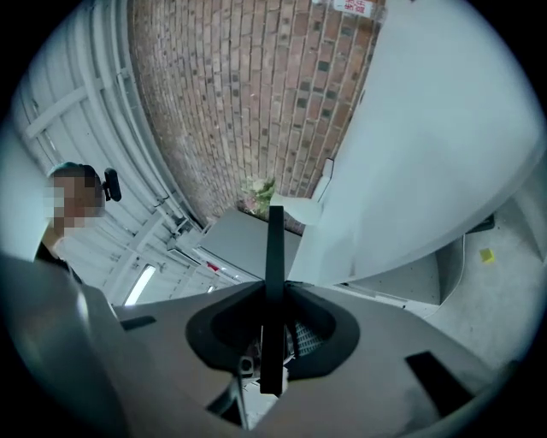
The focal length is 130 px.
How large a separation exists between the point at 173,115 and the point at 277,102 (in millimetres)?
896

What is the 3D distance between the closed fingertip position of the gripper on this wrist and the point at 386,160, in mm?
214

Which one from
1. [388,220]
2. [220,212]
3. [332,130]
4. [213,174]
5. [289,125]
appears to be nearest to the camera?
[388,220]

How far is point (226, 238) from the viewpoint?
43.67 inches

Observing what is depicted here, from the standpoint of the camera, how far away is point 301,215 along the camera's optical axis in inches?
18.70

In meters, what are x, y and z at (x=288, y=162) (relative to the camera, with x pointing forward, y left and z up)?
(0.746, -0.095, 0.316)

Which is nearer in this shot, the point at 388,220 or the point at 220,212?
the point at 388,220

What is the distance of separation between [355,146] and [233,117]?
0.686 m

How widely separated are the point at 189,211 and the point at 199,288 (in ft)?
10.442

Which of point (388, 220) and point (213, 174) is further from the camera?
point (213, 174)

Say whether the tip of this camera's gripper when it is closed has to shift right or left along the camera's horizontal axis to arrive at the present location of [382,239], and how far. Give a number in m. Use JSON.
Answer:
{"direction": "right", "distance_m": 0.122}

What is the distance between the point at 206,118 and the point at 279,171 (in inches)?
24.43

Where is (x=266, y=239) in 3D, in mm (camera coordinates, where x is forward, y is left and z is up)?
(1137, 60, -225)

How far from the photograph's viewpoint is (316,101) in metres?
0.438

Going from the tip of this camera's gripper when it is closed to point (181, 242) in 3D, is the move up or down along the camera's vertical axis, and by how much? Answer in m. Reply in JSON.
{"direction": "down", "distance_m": 0.484}

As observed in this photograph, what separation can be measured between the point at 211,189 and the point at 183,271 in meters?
2.976

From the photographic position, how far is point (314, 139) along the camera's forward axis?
580 millimetres

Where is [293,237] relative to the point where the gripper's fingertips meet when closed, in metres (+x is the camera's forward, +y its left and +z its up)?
(1.068, -0.200, -0.157)

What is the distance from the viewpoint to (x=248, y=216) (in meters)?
1.274

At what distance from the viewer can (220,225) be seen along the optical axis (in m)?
1.179

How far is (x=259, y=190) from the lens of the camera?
469mm

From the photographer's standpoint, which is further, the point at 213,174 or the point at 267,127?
the point at 213,174

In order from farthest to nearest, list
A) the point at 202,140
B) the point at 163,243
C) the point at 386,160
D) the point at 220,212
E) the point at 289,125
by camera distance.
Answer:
the point at 163,243 → the point at 220,212 → the point at 202,140 → the point at 289,125 → the point at 386,160

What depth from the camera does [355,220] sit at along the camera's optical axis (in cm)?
19.0

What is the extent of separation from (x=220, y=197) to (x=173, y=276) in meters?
2.860

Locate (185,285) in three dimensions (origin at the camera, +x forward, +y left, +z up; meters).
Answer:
(2.852, 2.370, -1.920)

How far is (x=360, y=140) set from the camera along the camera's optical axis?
275mm
